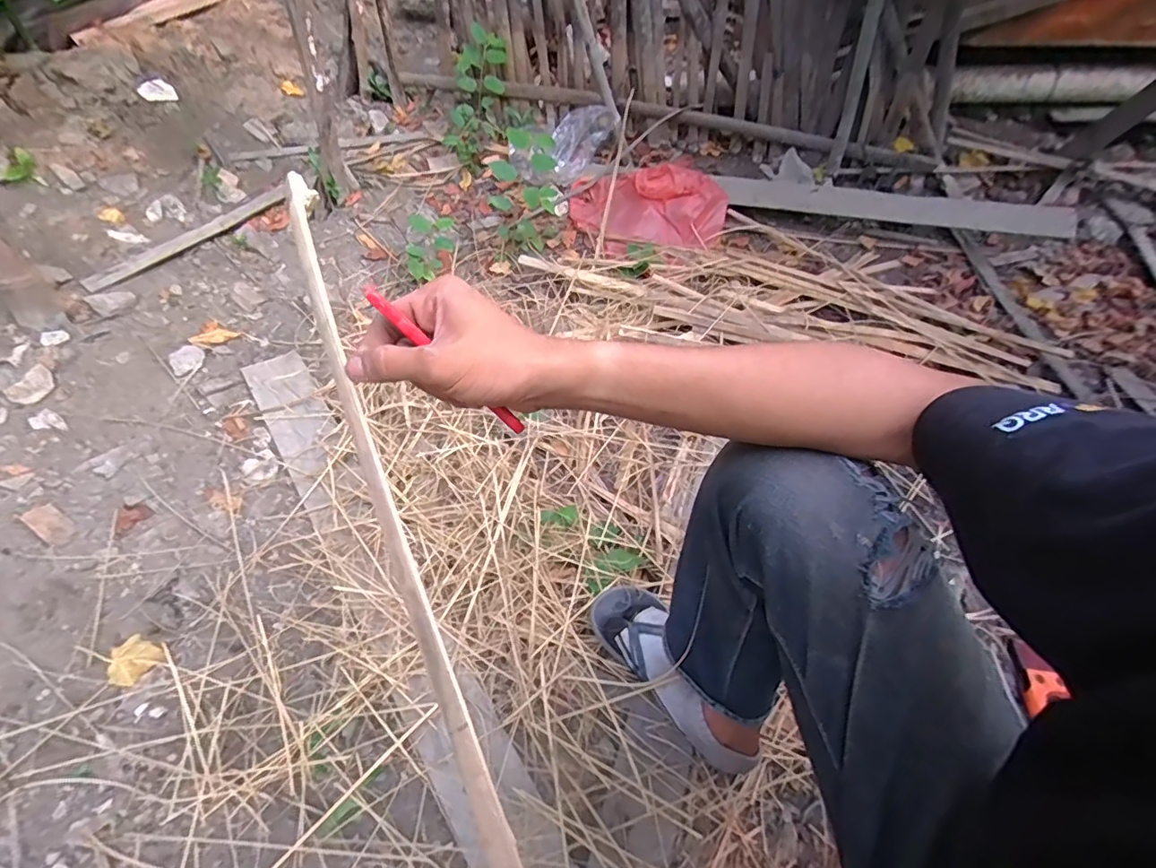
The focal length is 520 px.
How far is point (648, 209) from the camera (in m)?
1.293
